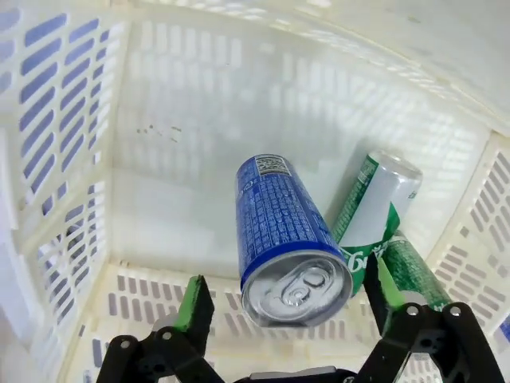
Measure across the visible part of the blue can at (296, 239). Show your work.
Actual span ≈ 4.7 cm
Endpoints: (238, 243), (332, 238)
Span in the image = √((332 - 238)² + (243 - 238)²) = 94 px
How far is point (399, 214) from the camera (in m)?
0.208
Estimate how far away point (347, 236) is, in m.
0.227
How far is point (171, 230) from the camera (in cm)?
25.5
